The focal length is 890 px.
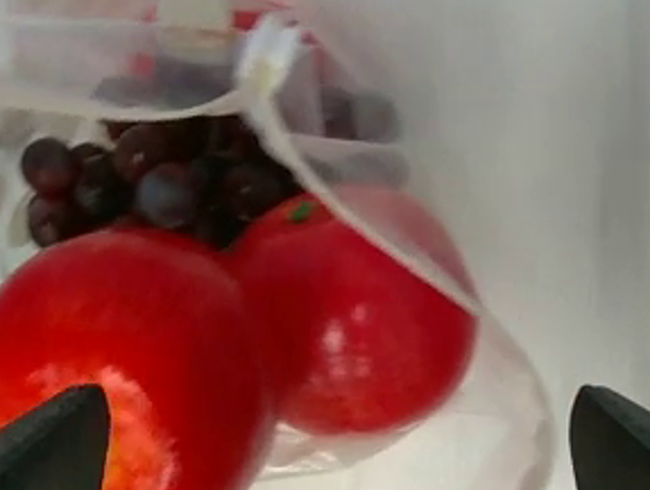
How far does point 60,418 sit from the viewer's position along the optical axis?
0.418 feet

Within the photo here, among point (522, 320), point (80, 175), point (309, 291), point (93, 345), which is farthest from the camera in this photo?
point (522, 320)

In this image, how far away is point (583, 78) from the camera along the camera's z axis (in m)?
0.368

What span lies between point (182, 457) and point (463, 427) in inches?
8.19

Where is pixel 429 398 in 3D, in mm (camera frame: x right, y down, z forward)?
(30, 44, 250)

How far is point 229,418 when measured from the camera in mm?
202

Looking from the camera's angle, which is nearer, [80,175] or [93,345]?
[93,345]

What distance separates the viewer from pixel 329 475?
398 millimetres

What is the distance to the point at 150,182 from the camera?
280 millimetres

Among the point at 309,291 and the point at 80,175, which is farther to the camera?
the point at 80,175

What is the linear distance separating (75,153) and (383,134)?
0.141 metres

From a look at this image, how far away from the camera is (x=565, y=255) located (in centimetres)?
36.7

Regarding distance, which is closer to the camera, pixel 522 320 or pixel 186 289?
pixel 186 289

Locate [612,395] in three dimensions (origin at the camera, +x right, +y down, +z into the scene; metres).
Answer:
(0.045, 0.024, 0.137)

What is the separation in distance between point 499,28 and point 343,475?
0.679ft

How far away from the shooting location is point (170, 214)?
0.913 feet

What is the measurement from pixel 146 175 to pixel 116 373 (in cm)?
10.8

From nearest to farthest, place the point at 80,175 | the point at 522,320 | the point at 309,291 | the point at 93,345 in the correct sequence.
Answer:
the point at 93,345 < the point at 309,291 < the point at 80,175 < the point at 522,320

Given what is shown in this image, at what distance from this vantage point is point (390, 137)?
394 mm

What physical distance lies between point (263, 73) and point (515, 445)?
0.236m

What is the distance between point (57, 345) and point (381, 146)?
226 millimetres

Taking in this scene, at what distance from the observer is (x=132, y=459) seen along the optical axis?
7.61 inches

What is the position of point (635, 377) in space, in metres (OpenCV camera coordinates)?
(0.127, 0.054, 0.356)
